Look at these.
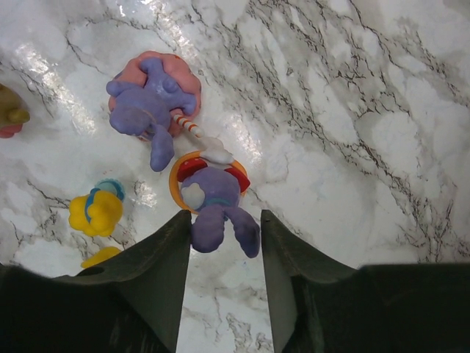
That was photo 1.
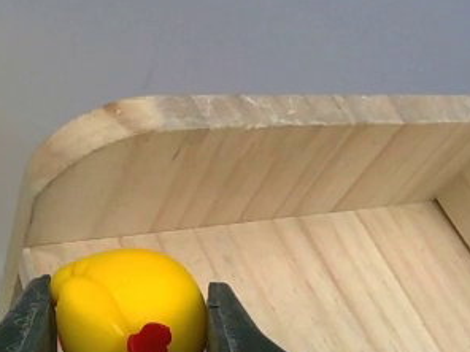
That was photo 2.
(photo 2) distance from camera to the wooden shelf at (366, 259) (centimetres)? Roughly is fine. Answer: 25 centimetres.
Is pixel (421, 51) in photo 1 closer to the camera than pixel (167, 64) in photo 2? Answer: Yes.
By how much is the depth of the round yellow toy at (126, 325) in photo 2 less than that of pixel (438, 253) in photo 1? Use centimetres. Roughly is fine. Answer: 18 centimetres.
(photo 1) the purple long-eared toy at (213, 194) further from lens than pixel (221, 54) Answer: No.
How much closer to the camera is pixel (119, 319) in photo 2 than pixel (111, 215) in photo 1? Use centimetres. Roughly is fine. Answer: 6 centimetres.
